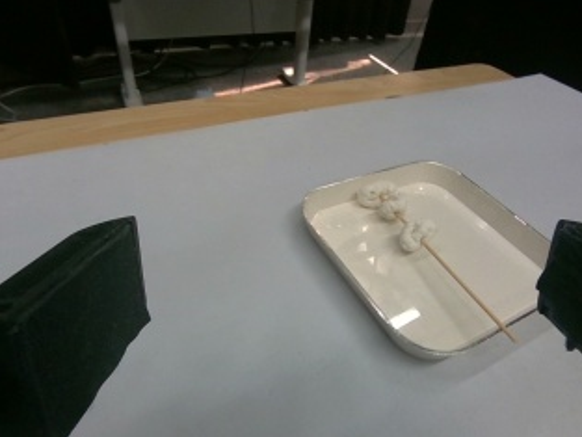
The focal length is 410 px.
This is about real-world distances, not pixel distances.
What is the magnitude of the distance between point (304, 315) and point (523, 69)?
3.838 ft

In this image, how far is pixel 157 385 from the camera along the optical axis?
203 mm

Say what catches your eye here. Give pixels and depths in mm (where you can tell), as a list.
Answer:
- tray [324,222]
- thin wooden skewer [463,281]: 267 mm

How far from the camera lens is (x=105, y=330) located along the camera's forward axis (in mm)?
73

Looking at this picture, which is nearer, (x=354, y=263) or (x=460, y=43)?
(x=354, y=263)

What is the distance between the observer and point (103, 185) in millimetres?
315

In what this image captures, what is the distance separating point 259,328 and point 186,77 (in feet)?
6.145

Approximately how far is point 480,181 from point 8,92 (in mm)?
1862

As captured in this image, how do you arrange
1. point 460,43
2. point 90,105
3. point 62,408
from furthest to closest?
point 90,105, point 460,43, point 62,408

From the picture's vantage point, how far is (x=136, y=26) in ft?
5.076

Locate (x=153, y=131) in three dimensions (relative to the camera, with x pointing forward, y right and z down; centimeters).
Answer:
(41.4, -14.0, -8.9)

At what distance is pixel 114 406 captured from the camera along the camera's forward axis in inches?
7.65

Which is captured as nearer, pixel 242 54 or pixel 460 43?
pixel 460 43

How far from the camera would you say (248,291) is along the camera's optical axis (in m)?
0.251

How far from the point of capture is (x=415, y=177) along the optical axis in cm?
34.2

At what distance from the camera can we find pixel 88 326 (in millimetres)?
69

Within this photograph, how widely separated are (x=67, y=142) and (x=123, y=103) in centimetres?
144.4

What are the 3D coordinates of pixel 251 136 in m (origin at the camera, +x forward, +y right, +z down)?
(0.385, -0.037, -0.078)
